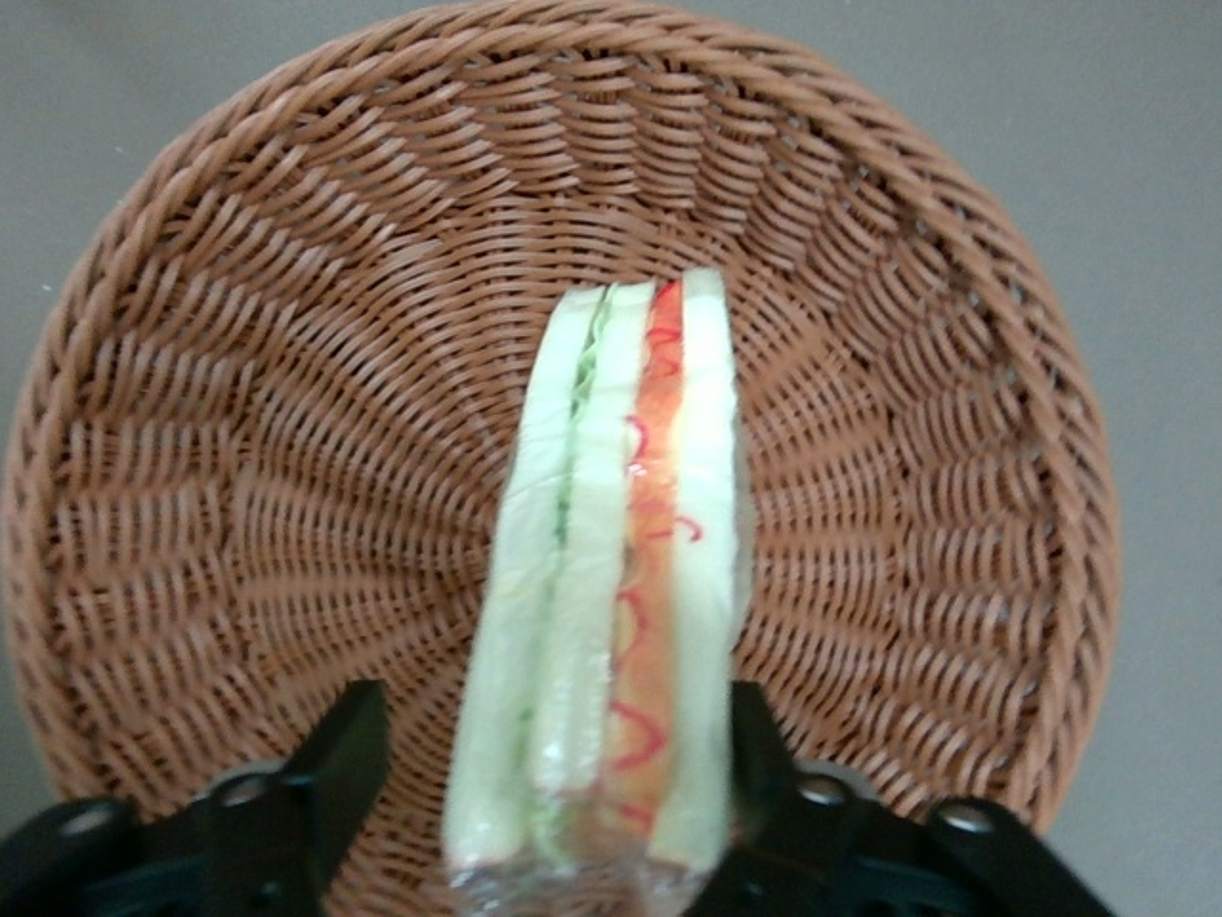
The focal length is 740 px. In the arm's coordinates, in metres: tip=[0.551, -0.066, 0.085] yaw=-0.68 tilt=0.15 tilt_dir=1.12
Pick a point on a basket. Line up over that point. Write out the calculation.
Basket: at (260, 449)
Going straight down, the gripper lands at: (561, 705)
Gap right in the picture ≈ -0.104 m
Gap up in the picture ≈ 0.059 m
Picture right, in the arm's axes = (cos(yaw), sin(yaw)) = (cos(-0.68), sin(-0.68)) = (0.778, -0.629)
Picture up, in the arm's axes = (-sin(yaw), cos(yaw)) = (0.629, 0.778)
Move = gap right * picture right + gap up * picture up = -0.104 * (0.778, -0.629) + 0.059 * (0.629, 0.778) = (-0.044, 0.111) m
Target = tip + move = (0.551, -0.066) + (-0.044, 0.111) = (0.507, 0.045) m
Length of the move = sqrt((-0.044)^2 + 0.111^2) = 0.119 m
Already lined up (within 0.02 m)? 0.119 >= 0.02, so no
